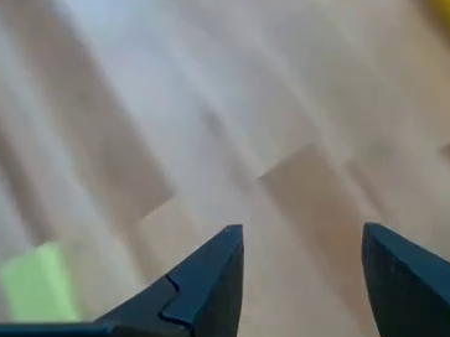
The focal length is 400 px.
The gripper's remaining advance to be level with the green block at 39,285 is 85 millimeters.
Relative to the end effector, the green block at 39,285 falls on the left.
